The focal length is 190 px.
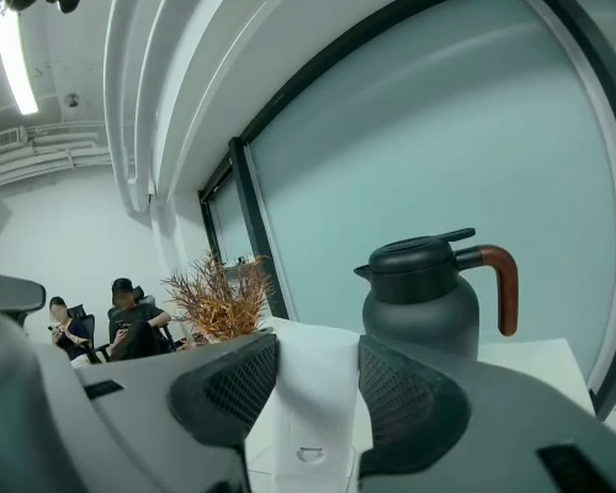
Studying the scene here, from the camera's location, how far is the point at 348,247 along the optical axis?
810mm

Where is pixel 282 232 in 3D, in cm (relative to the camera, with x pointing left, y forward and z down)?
(15.1, 110.6, -8.5)

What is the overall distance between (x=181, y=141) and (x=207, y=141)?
16.06 inches

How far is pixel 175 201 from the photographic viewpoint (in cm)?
165.6

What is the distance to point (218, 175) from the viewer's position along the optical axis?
1410 millimetres

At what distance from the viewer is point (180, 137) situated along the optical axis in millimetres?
1158

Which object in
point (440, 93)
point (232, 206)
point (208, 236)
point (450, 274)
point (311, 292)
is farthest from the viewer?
point (208, 236)

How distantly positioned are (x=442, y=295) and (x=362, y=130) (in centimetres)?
69.9

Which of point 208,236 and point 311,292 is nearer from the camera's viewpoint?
point 311,292

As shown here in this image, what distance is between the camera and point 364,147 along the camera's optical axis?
0.648 metres

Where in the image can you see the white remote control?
(311, 425)

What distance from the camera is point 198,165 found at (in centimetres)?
131.5

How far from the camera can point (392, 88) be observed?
507 mm

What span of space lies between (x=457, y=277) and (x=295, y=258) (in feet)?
3.133

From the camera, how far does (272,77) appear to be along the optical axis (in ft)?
2.257

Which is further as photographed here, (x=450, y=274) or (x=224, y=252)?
(x=224, y=252)

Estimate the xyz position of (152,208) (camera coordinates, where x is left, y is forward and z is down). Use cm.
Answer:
(199.1, 198.2, -47.2)

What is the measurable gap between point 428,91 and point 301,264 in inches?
38.25
